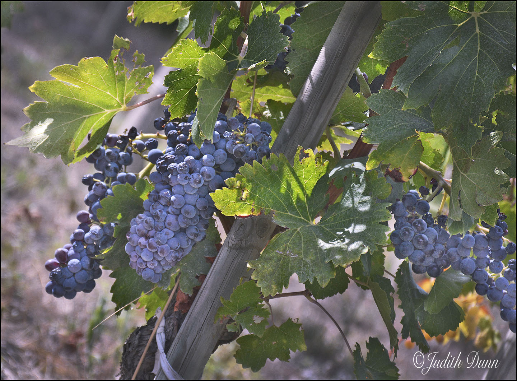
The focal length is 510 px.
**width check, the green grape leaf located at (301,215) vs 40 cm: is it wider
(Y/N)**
N

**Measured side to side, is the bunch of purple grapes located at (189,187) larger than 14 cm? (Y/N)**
N

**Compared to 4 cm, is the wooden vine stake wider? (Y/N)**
Y

